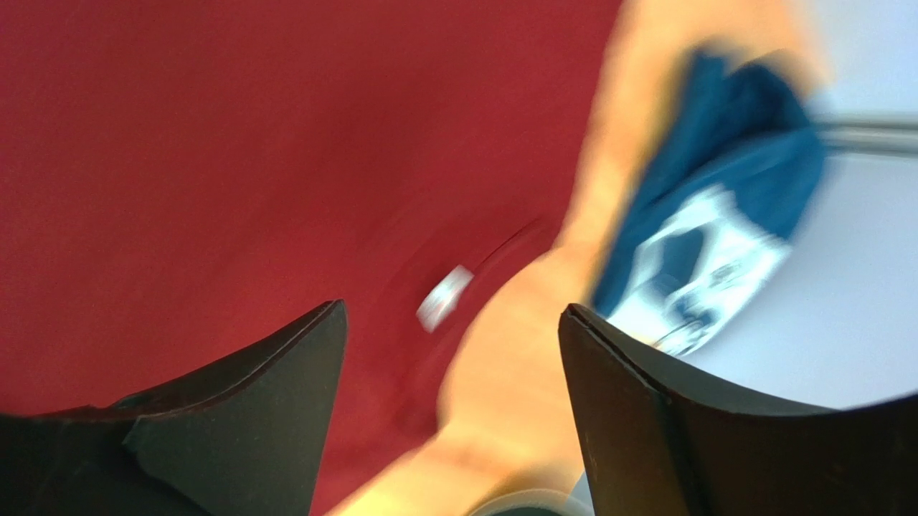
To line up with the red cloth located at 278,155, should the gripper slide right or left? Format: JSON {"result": "left"}
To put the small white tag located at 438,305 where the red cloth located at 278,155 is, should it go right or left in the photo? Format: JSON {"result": "left"}
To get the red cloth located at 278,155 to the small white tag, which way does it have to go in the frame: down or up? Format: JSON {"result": "down"}
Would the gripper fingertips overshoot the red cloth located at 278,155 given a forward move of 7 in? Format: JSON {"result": true}
